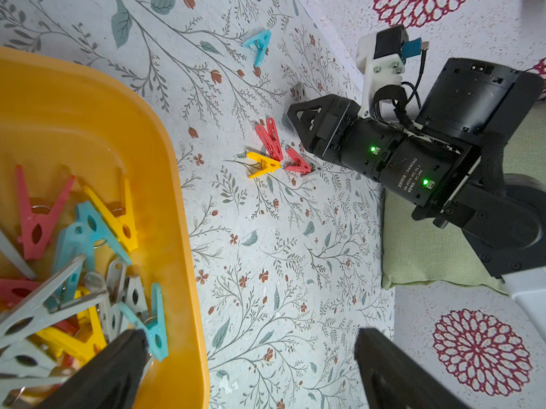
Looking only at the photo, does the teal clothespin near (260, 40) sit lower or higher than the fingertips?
Higher
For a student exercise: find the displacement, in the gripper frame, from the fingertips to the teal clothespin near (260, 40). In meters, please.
Right by 0.006 m; up by 0.135 m; forward by 0.316 m
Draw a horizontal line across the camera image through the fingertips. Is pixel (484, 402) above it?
No
